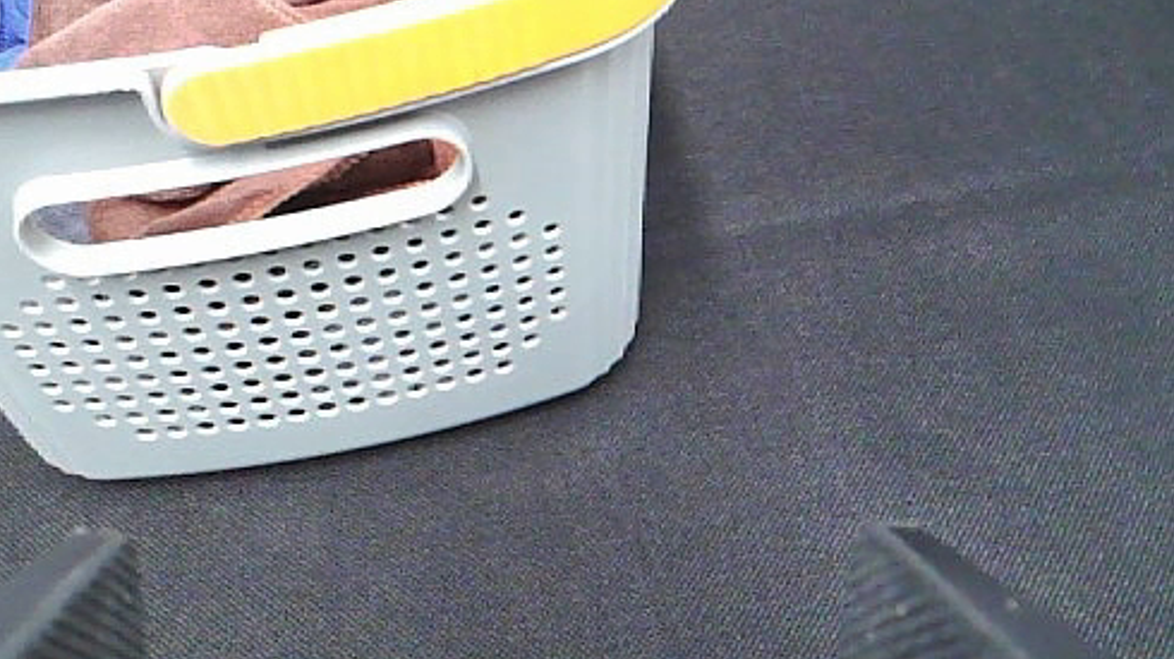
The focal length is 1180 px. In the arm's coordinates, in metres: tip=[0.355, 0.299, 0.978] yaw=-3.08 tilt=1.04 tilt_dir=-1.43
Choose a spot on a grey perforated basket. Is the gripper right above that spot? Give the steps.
Grey perforated basket: at (327, 319)
Where the gripper would land: below the image
Error right in the image: about -0.067 m
Error up in the image: about 0.174 m
Image right, in the arm's axes = (cos(yaw), sin(yaw)) = (cos(-3.08), sin(-3.08)) = (-0.998, -0.062)
Image up, in the arm's axes = (-sin(yaw), cos(yaw)) = (0.062, -0.998)
Move = error right * image right + error up * image up = -0.067 * (-0.998, -0.062) + 0.174 * (0.062, -0.998) = (0.078, -0.169) m
Target = tip + move = (0.355, 0.299) + (0.078, -0.169) = (0.433, 0.130) m
Length of the move = sqrt(0.078^2 + (-0.169)^2) = 0.186 m
Lined up (within 0.02 m)? 0.186 >= 0.02, so no
